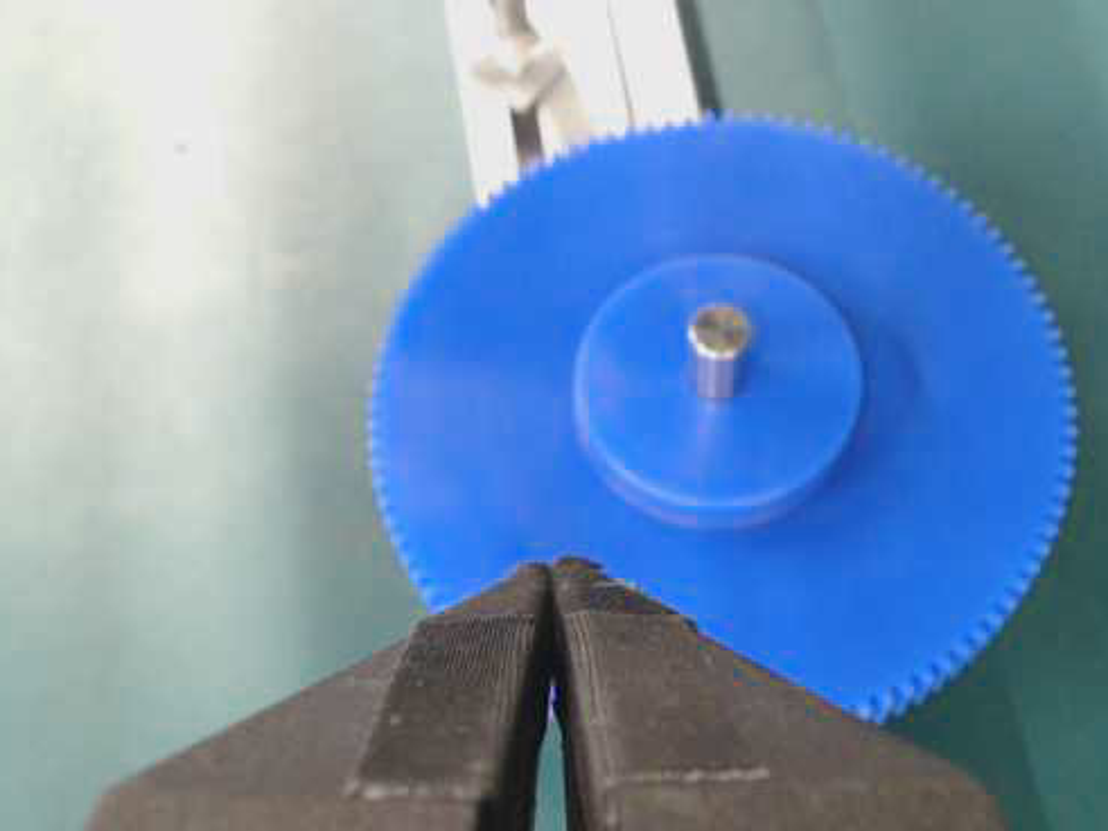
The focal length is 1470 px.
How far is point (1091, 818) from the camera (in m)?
0.318
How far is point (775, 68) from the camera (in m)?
0.397
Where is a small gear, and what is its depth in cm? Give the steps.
Position in the image: (732, 362)
Edges: (397, 310), (1071, 480)
Apparent span = √((1071 - 397)² + (480 - 310)²) = 695 px
True span ≈ 14.4 cm
Depth = focal length · true span / apparent span = 1470 · 14.4 / 695 = 30.5 cm
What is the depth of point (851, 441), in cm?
29.9
